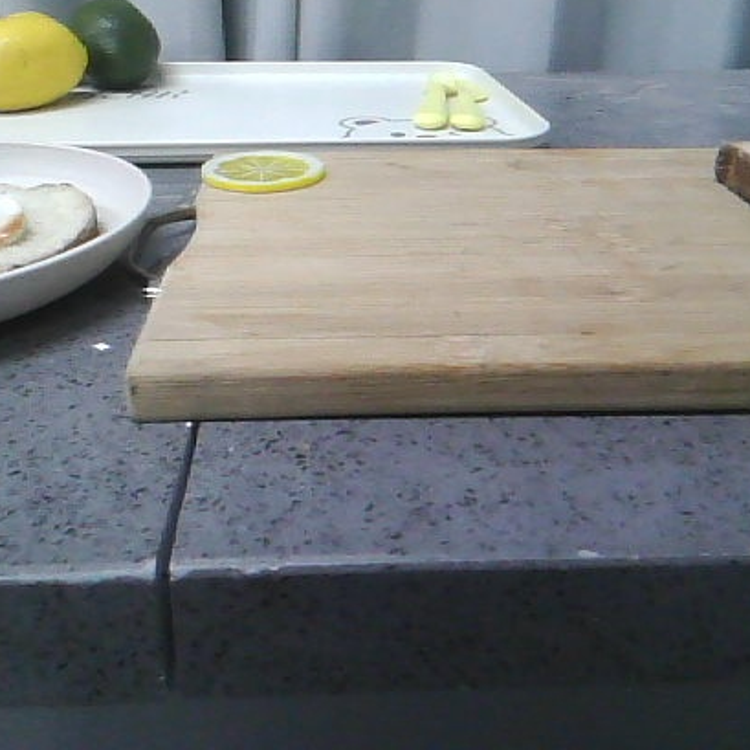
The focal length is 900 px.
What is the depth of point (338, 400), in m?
0.259
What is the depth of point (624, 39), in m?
0.872
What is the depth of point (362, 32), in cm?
81.1
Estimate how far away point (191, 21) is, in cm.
76.7
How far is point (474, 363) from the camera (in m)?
0.257
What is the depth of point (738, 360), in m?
0.259
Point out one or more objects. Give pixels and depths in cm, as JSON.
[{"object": "yellow lemon", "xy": [11, 61], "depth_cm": 58.9}, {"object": "green lime", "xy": [125, 44], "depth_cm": 65.7}, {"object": "lemon slice", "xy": [299, 171], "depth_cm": 41.4}]
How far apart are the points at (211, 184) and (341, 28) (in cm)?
43.3
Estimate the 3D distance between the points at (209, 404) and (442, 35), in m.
0.657
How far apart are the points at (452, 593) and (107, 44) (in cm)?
55.1
